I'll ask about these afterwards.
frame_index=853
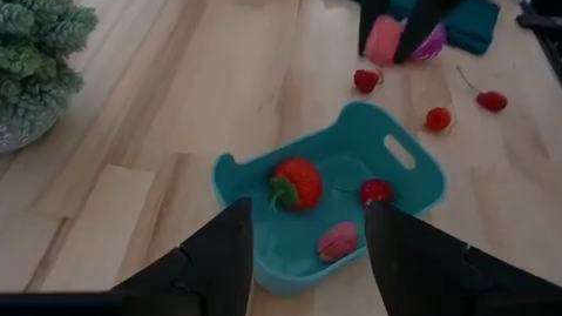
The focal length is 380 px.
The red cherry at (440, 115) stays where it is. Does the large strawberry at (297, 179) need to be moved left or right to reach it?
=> right
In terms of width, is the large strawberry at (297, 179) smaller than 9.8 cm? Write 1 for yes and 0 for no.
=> 1
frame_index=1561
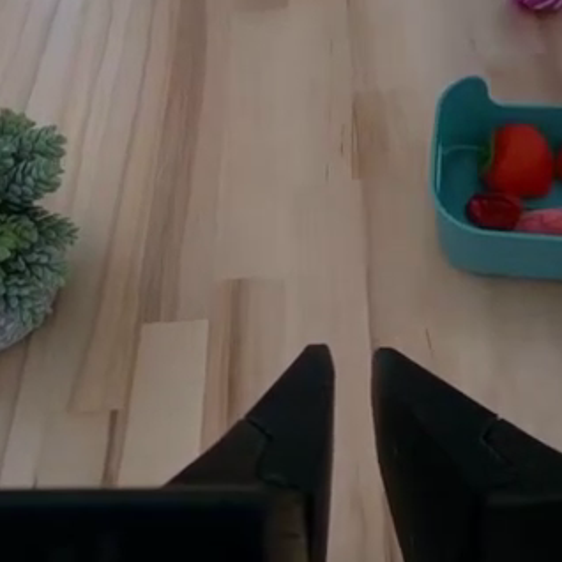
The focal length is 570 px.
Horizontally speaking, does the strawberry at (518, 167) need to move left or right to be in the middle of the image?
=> left
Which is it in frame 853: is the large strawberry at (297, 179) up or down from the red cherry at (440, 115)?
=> down
